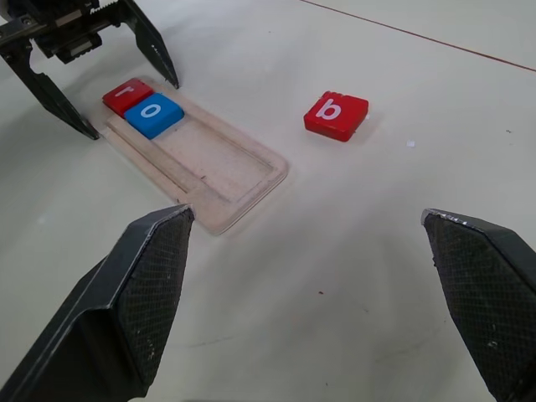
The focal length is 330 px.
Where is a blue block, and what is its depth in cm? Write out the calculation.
Pixel: (157, 113)
Endpoints: (135, 127), (173, 102)
Apparent span = sqrt((173 - 135)^2 + (127 - 102)^2) = 45 px
Actual span ≈ 3.2 cm
Distance from the camera = focal length * actual span / apparent span = 330 * 3.2 / 45 = 23.5 cm
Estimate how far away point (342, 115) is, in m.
0.191
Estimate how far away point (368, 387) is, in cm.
11.6
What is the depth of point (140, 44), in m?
0.259
